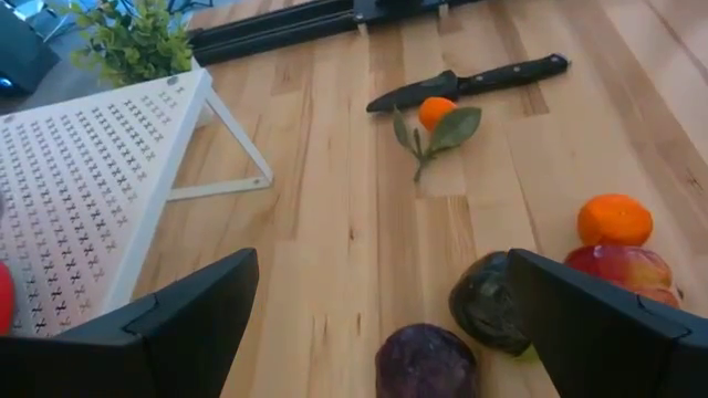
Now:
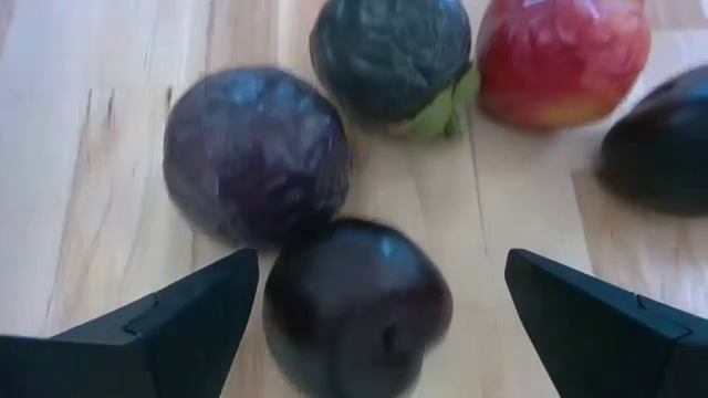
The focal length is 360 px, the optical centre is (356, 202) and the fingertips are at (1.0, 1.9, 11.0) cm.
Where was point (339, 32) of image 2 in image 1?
[468, 307]
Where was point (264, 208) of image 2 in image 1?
out of view
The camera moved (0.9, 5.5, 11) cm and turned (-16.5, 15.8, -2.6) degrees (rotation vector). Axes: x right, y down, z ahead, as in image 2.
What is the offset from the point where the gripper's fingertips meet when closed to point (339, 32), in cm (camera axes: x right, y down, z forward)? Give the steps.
In image 1: (468, 307)
Lens distortion: small
Corrected for the turn = (468, 307) rotated by (16.5, -15.8, 2.6) degrees = (360, 200)
Parallax in y = 200 - 32 = 168 px
Pixels from centre = 200 - 202 = -2 px
Depth = (focal length × move down - pixels from centre × move ahead) / parallax = (360 × 5.5 - (-2) × 11) / 168 = (1980 - (-22)) / 168 = 2002 / 168 = 11.9 cm
Right of the camera = (x - centre x) × depth / focal length = (339 - 356) × 11.9 / 360 = -0.6 cm
Down from the camera = (y - centre y) × depth / focal length = (32 - 202) × 11.9 / 360 = -5.6 cm
From the fingertips = (right, down, depth) - fingertips = (-0.6, -5.6, 11.9) - (1.0, 1.9, 11.0) = (-1.6, -7.5, 0.9) cm
Between the fingers? no
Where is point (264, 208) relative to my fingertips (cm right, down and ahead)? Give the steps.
In image 1: out of view, so can't triangulate
Estimated depth ≈ 10.4 cm
Right of the camera = (x - centre x) × depth / focal length = (264 - 356) × 10.4 / 360 = -2.7 cm
Down from the camera = (y - centre y) × depth / focal length = (208 - 202) × 10.4 / 360 = 0.2 cm
From the fingertips = (right, down, depth) - fingertips = (-2.7, 0.2, 10.4) - (1.0, 1.9, 11.0) = (-3.7, -1.7, -0.6) cm
Between the fingers? no
